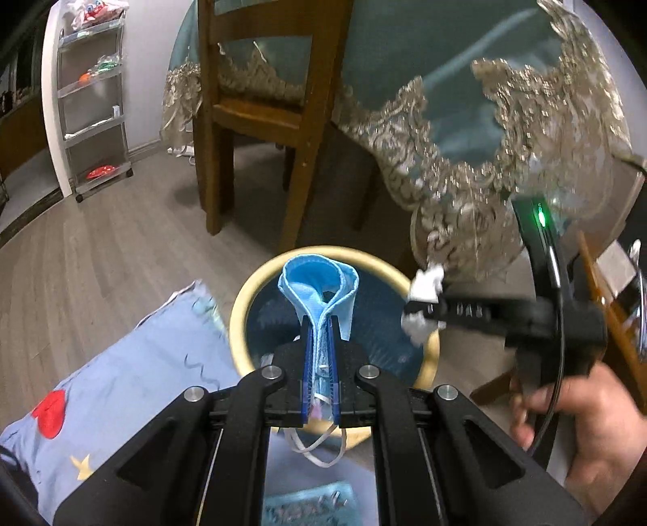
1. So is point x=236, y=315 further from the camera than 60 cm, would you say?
No.
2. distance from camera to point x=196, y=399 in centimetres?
6.2
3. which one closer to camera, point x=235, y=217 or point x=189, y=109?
point x=189, y=109
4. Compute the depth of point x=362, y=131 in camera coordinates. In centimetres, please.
33.6
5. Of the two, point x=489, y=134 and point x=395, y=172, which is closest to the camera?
point x=489, y=134
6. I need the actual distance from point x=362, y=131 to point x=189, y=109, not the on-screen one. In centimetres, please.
50.6
